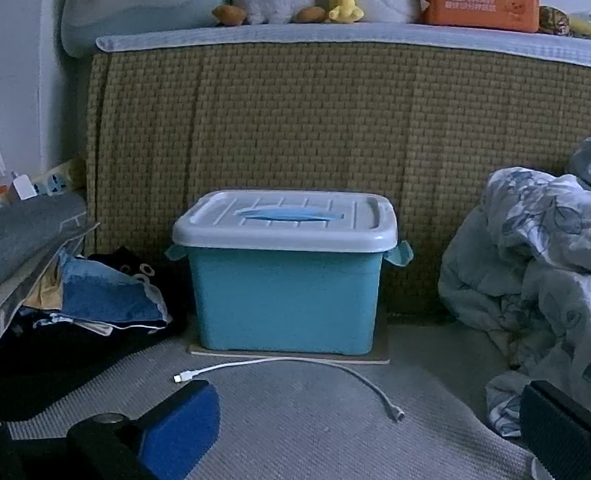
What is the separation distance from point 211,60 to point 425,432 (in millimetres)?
629

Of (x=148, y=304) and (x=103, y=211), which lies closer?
(x=148, y=304)

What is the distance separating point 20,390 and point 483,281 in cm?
57.0

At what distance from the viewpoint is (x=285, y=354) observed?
0.677 metres

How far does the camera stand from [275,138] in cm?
84.6

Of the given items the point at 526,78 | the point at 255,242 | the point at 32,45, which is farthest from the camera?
the point at 32,45

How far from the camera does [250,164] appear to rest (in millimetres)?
856

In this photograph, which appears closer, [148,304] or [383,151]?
[148,304]

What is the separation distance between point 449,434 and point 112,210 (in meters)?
0.647

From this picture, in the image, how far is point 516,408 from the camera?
1.616ft

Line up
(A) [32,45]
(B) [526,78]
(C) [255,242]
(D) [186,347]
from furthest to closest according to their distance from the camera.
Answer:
(A) [32,45] > (B) [526,78] > (D) [186,347] > (C) [255,242]

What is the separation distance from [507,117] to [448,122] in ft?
0.307

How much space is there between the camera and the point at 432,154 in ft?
2.685

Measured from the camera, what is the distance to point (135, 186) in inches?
34.83

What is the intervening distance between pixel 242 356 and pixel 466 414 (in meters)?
0.285

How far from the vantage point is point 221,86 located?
0.844m

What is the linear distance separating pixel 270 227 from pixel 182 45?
38.7cm

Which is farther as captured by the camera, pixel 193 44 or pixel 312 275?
pixel 193 44

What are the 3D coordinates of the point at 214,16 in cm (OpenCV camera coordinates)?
(-14.3, -37.4, 88.0)

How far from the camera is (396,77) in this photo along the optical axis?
80.9 centimetres

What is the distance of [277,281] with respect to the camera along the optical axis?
650 mm

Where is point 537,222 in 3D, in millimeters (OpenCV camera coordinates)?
(256, -21, 552)

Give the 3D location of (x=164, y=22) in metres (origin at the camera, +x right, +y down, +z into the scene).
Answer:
(-0.229, -0.365, 0.876)
